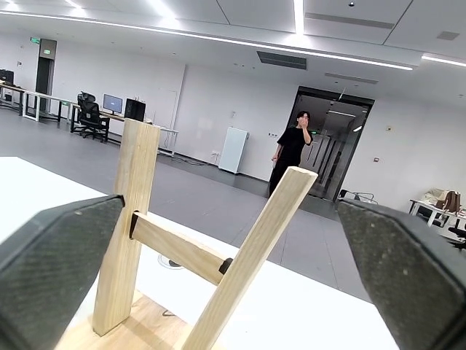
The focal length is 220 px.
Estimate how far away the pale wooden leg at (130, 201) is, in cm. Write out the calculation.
Physical span ≈ 20.7 cm
Opposite edges: (109, 330), (143, 123)
Span in the image = √((143 - 109)² + (330 - 123)²) = 210 px
Distance from the camera = focal length × physical span / span in the image = 220 × 20.7 / 210 = 21.7 cm
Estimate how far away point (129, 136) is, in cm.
21.3
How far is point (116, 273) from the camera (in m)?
0.22
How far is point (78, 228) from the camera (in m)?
0.07
